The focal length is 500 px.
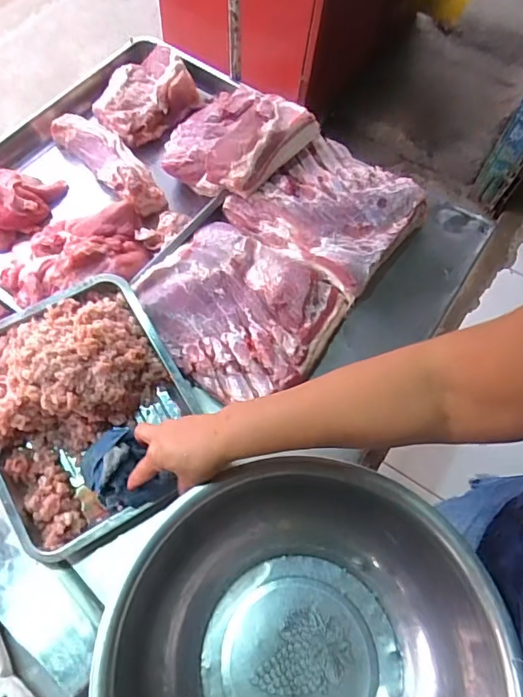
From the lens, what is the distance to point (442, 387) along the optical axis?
40.2 cm

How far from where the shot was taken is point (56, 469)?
0.631 meters

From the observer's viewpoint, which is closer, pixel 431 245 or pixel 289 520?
pixel 289 520

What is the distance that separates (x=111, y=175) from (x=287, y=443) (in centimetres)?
57.5

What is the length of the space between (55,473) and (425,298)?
0.588 metres

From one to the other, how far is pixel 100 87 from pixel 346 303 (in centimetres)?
65.0

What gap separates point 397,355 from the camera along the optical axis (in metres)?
0.433

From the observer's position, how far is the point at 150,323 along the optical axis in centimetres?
68.4

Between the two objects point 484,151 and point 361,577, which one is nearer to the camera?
point 361,577

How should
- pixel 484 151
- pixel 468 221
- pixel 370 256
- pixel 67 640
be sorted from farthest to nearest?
pixel 484 151 → pixel 468 221 → pixel 370 256 → pixel 67 640

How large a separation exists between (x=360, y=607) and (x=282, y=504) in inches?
5.90

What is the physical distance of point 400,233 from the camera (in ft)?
2.568

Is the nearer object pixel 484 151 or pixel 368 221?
pixel 368 221

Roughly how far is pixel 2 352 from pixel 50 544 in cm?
24.6

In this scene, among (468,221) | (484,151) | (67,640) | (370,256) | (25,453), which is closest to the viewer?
(67,640)

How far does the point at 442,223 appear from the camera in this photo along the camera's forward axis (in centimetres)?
85.4

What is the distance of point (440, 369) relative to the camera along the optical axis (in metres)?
0.400

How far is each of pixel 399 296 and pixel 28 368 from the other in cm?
54.1

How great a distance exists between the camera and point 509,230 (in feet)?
5.589

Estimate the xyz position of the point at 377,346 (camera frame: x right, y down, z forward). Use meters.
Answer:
(0.173, -0.004, 0.744)

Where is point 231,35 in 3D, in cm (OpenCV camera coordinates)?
(-5.3, -55.7, 87.3)

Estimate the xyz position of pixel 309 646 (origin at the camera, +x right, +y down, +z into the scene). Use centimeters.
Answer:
(5.4, 33.4, 56.7)

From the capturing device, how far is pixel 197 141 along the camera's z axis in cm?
83.5
